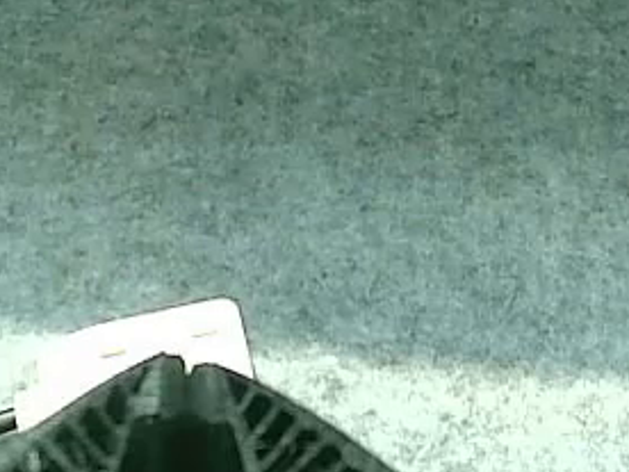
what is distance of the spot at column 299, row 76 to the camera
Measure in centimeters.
The spot at column 299, row 76 sits 31.2 centimeters from the camera.
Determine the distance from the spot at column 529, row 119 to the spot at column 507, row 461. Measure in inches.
The distance separating the spot at column 529, row 119 and the spot at column 507, row 461 is roughly 4.2 inches.
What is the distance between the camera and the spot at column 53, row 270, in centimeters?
Seen from the camera, the spot at column 53, row 270 lies at a depth of 27.3 centimeters.
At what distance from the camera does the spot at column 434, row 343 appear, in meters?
The distance from the camera to the spot at column 434, row 343 is 0.273 meters.
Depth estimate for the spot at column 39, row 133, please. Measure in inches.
Along the camera's viewing axis, the spot at column 39, row 133 is 11.5 inches out.
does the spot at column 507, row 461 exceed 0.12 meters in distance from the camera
Yep
